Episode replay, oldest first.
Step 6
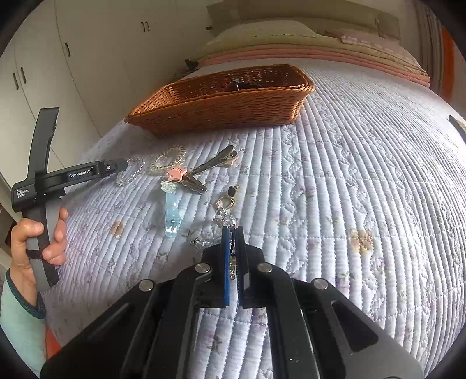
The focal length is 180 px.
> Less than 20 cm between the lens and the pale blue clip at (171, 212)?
Yes
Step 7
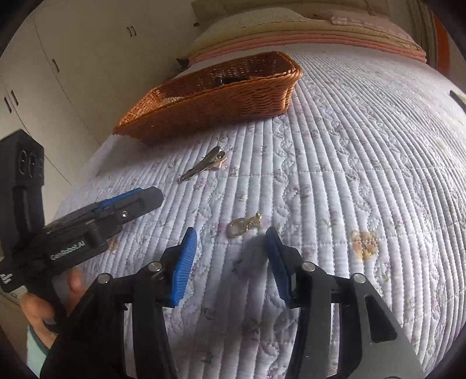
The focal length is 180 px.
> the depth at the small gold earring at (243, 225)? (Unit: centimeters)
13
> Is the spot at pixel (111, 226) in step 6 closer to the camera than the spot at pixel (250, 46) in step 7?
Yes
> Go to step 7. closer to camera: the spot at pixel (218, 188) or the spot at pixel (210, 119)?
spot at pixel (218, 188)
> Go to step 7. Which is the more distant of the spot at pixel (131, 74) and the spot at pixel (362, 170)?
spot at pixel (131, 74)
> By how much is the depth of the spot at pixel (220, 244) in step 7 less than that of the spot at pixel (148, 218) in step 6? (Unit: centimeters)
4
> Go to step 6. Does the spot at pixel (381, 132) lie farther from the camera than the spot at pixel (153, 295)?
Yes
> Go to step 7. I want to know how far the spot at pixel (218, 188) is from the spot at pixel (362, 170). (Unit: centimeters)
14
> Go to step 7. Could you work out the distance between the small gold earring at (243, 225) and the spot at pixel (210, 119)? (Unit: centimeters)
15
